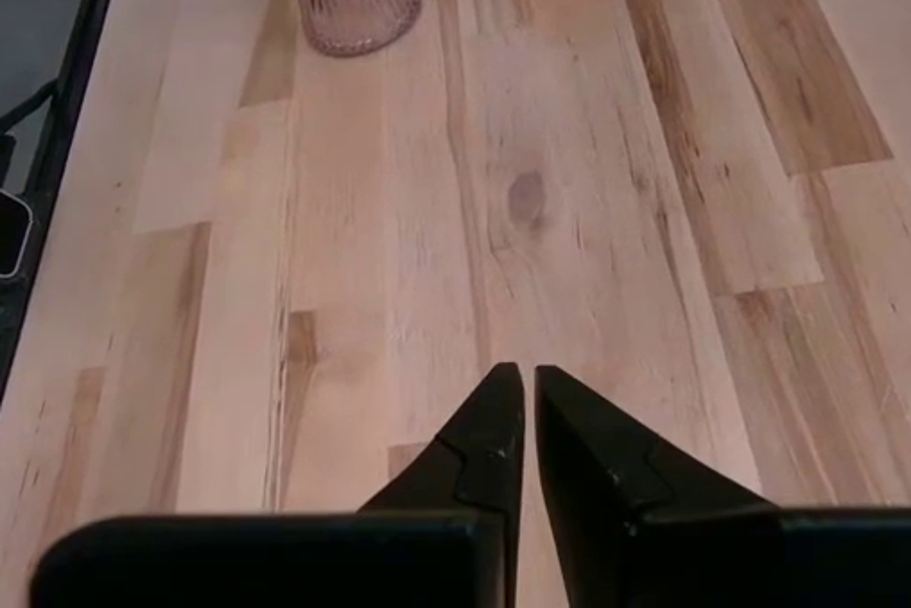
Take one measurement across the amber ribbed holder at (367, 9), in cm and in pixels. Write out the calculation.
True span ≈ 6.4 cm
Edges: (302, 9), (420, 9)
Span in pixels = 420 − 302 = 118 px
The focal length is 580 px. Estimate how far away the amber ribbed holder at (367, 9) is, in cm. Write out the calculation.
Distance from the camera = focal length × true span ÷ span in pixels = 580 × 6.4 ÷ 118 = 31.5 cm
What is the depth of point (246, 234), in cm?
28.2
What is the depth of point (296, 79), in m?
0.320
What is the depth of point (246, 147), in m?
0.305
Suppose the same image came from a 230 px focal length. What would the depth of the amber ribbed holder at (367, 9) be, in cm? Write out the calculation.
Distance from the camera = focal length × true span ÷ span in pixels = 230 × 6.4 ÷ 118 = 12.5 cm
